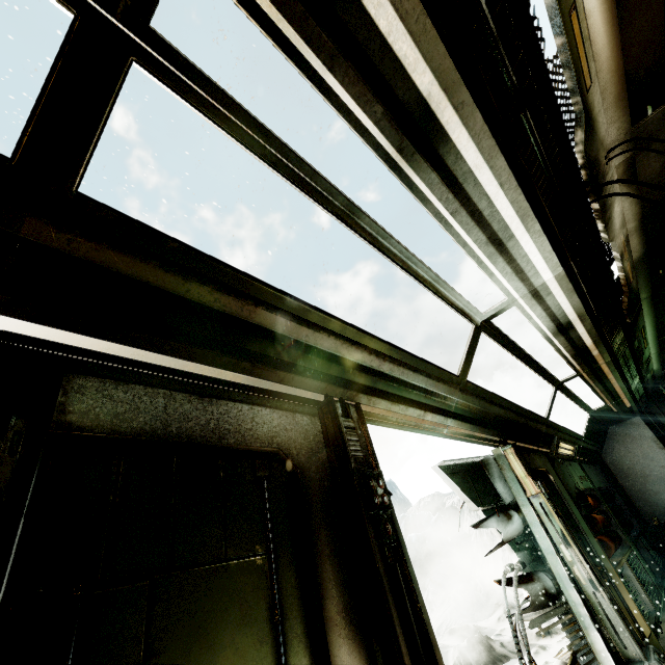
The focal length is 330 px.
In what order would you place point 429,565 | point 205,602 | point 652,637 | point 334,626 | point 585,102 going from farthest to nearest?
point 429,565, point 652,637, point 585,102, point 334,626, point 205,602

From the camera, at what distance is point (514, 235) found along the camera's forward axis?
270 cm

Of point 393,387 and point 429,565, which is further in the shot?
point 429,565

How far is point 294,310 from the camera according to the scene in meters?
2.04

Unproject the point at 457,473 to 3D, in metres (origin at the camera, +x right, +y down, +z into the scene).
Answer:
(1.82, 2.05, 4.83)

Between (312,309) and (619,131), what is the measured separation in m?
3.20

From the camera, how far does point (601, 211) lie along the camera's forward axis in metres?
3.32

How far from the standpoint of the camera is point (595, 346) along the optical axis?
16.4 feet

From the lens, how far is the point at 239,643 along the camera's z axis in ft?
4.06

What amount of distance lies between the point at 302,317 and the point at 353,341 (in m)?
0.50

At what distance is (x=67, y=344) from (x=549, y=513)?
16.8 ft

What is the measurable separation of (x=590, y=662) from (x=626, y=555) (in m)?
3.66

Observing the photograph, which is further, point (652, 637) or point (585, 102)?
point (652, 637)

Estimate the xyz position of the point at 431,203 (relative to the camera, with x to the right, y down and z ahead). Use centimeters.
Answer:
(68, -88, 227)

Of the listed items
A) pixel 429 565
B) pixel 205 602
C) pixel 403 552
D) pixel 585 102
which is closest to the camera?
pixel 205 602

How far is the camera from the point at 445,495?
22.8m

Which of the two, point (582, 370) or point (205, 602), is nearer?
point (205, 602)

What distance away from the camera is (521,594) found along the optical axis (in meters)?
11.9

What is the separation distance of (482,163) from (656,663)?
16.8ft

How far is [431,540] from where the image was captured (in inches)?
680

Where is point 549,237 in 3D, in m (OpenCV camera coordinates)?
(1.84, -0.81, 2.82)

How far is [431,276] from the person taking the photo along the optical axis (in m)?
2.88

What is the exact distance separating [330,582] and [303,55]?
2454mm
